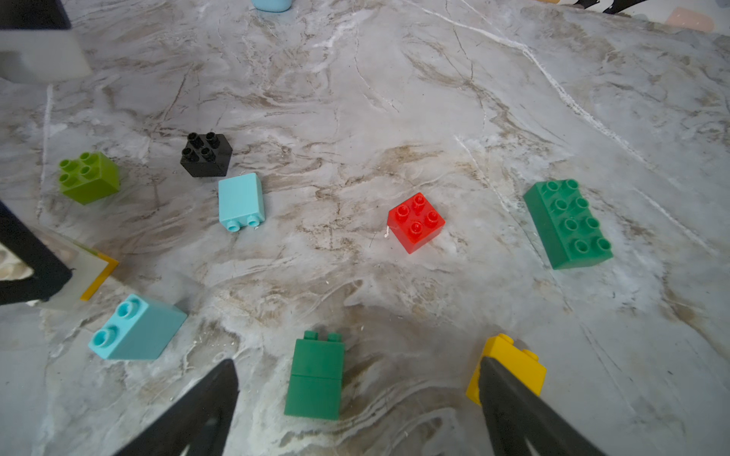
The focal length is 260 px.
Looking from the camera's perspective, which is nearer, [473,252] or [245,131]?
[473,252]

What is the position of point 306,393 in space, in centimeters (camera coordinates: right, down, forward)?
(-3.2, 9.2, 15.2)

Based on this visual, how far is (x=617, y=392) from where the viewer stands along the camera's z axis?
0.162 m

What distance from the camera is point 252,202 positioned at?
0.682 feet

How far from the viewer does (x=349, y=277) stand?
19.7cm

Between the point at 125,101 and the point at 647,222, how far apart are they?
0.521 meters

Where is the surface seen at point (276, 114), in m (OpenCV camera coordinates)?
(-0.088, -0.111, 0.272)

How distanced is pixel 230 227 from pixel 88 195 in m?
0.136

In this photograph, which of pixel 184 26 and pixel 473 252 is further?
pixel 184 26

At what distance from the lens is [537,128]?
25.8 cm

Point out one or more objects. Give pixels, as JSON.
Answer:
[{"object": "loose yellow brick", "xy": [513, 366]}]

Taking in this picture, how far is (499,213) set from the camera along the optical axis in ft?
0.715

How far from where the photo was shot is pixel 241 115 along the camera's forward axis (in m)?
0.273

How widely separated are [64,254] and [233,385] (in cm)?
13.5

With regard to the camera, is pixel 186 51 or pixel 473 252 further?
pixel 186 51

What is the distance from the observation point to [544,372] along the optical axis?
154 millimetres

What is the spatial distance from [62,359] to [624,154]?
48.4 centimetres

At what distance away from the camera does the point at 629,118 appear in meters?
0.262
